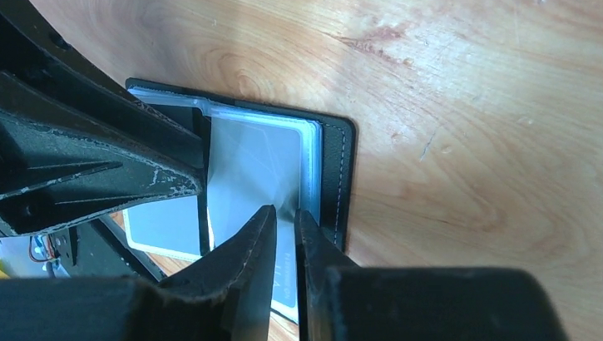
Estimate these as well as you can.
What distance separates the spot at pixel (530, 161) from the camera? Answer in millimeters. 100 mm or so.
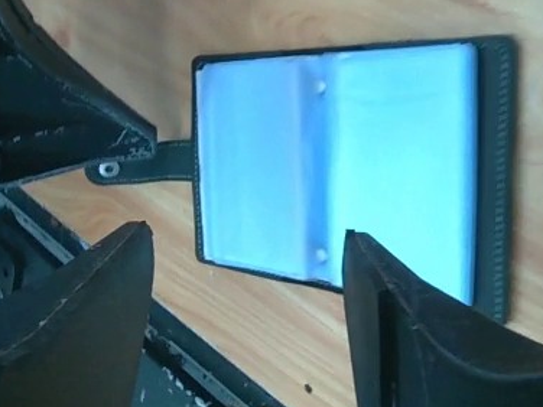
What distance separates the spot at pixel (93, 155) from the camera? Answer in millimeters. 293 mm or so.
